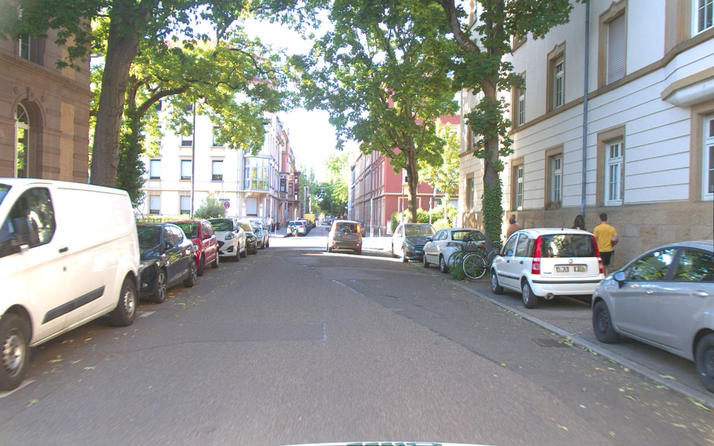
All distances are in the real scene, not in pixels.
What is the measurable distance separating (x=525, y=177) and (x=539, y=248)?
11.7m

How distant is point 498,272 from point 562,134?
7.40 m

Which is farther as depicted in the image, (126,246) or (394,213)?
(394,213)

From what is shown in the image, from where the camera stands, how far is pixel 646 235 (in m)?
14.3

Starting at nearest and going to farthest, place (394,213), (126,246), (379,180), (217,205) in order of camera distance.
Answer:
(126,246) < (217,205) < (394,213) < (379,180)

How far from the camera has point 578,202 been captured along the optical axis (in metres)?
18.1

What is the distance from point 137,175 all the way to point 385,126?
13.0 m

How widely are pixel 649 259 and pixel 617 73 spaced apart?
1010 cm

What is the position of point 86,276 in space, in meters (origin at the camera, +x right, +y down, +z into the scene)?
(-3.31, 0.65, 7.19)

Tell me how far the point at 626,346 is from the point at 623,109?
30.2ft

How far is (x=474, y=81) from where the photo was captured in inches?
706

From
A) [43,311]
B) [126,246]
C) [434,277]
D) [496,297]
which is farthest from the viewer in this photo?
[434,277]

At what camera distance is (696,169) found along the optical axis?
41.0ft

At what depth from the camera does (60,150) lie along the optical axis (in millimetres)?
25399

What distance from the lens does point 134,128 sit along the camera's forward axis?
102 ft

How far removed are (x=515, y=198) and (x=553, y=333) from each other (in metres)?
15.8

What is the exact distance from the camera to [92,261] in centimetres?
735

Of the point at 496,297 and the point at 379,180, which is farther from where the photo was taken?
the point at 379,180

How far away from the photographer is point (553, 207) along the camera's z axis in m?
19.9

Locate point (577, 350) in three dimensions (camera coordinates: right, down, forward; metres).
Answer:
(2.83, 1.65, 7.91)

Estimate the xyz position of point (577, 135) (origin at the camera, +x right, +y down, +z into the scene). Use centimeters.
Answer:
(655, -244, 1829)

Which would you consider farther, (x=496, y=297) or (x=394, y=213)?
(x=394, y=213)

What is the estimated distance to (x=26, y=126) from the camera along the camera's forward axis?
23681 mm
